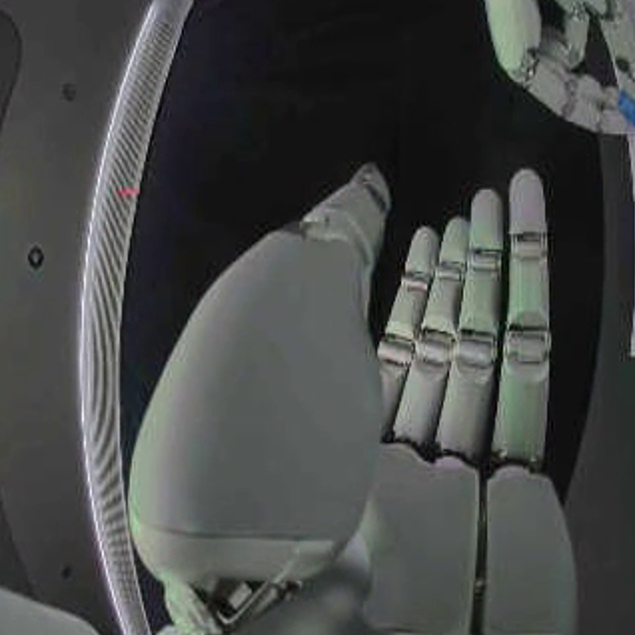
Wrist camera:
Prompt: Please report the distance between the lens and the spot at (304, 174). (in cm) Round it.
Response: 65 cm

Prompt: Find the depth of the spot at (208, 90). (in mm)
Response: 856 mm

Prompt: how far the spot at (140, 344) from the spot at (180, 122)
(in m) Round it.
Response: 0.75 m

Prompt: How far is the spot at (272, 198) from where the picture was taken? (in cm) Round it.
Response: 70 cm

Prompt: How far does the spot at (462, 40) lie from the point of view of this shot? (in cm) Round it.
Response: 47 cm

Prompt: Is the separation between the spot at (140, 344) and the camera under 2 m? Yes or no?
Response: yes

